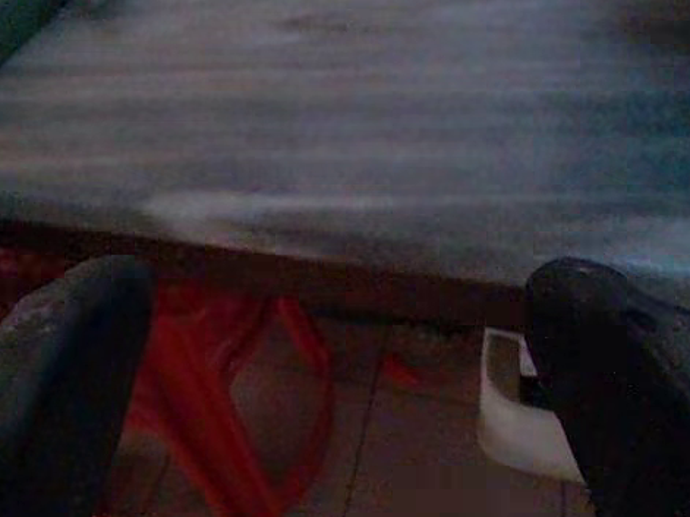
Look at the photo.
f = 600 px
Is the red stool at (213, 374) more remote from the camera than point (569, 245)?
yes
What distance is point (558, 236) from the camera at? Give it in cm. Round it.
16 cm
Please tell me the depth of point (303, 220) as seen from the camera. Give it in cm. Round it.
17 cm
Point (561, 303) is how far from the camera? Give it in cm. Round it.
9 cm
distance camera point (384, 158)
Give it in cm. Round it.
18 cm
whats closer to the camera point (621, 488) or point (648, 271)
point (621, 488)
